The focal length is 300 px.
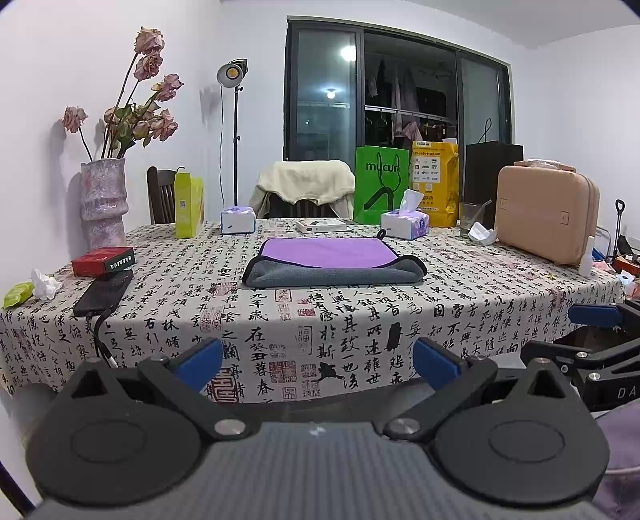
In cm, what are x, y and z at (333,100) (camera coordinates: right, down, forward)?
(12.8, -141.3, 226.1)

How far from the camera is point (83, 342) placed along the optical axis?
31.4 centimetres

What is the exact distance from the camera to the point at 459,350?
1.347 feet

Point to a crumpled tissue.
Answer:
(46,285)

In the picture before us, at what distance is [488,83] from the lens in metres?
2.31

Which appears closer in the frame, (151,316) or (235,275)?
(151,316)

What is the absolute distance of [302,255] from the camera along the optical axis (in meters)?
0.60

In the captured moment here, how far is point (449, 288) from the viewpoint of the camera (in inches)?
17.41

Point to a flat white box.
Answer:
[321, 225]

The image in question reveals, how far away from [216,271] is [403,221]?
49.7 centimetres

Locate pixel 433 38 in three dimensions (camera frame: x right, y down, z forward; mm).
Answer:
(1086, -2141, 2035)

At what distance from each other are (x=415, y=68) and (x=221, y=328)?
3.82 metres

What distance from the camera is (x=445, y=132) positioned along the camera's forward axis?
3166 millimetres

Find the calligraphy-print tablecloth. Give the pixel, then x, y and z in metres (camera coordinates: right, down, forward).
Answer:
(460, 304), at (0.202, 0.053, 0.388)

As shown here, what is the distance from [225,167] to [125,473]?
2.15m

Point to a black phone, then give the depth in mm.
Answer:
(103, 294), 368 mm

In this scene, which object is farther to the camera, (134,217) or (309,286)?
(134,217)

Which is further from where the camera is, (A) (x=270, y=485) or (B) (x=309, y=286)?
(B) (x=309, y=286)

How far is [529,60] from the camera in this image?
212.2cm

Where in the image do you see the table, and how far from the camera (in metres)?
(360, 320), 0.366 metres

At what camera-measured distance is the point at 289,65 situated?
6.734 ft

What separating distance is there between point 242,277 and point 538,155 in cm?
344.8

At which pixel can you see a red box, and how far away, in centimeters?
[103, 262], 44.6 centimeters
